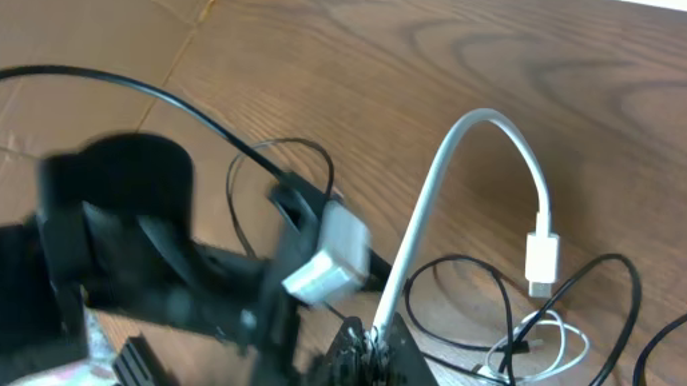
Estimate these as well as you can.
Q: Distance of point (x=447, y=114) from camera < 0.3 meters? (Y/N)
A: N
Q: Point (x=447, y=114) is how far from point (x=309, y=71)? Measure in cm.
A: 26.6
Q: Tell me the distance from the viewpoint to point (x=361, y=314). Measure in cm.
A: 52.6
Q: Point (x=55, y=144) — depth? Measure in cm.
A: 87.8
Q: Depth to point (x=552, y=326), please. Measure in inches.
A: 16.1
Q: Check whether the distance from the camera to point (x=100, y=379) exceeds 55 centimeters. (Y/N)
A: Y
